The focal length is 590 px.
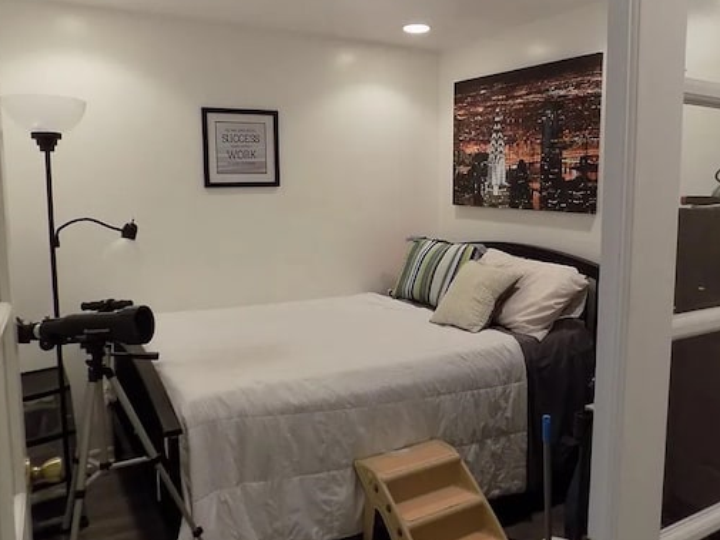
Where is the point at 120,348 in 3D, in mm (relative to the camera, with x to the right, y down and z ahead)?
(-1039, 339, 2637)

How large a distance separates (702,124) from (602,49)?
238cm

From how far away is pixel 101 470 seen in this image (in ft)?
6.88

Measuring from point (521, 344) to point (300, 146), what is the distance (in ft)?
6.23

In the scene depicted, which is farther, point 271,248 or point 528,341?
point 271,248

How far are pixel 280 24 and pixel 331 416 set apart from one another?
2.35 meters

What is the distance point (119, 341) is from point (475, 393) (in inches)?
55.3

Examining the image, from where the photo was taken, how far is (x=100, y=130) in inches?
126

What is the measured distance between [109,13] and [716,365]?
10.7 ft

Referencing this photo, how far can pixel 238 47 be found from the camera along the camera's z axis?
3.48 m

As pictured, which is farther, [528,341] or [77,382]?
[77,382]

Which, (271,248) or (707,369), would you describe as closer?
(707,369)

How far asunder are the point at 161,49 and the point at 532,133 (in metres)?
2.13

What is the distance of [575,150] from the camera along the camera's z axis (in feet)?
10.1

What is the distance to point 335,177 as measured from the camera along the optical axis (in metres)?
3.84

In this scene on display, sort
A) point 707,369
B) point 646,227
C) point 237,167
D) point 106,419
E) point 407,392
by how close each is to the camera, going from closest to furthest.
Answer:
point 646,227
point 707,369
point 407,392
point 106,419
point 237,167

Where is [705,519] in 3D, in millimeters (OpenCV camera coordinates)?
(543, 392, 912)

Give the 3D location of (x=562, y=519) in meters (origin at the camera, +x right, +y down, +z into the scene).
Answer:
(0.91, 1.12, 2.65)

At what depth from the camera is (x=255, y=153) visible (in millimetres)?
3594

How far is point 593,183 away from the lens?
299 centimetres

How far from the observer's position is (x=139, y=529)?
8.63ft

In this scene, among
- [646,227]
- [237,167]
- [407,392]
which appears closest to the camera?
[646,227]

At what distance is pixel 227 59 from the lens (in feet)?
11.3
